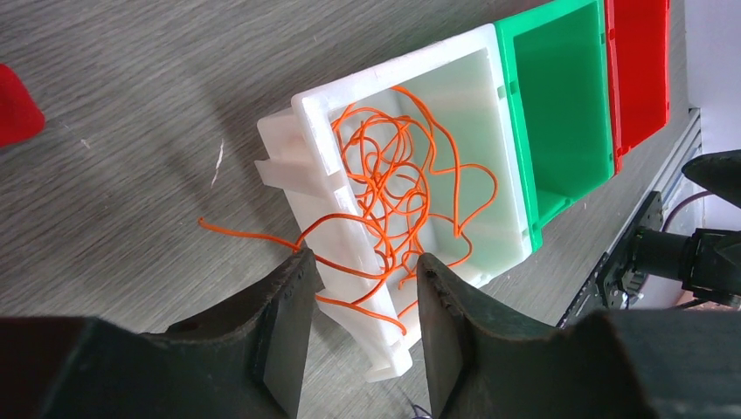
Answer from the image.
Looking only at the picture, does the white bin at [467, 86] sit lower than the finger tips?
no
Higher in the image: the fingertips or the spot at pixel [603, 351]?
the fingertips
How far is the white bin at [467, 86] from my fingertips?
12.1 cm
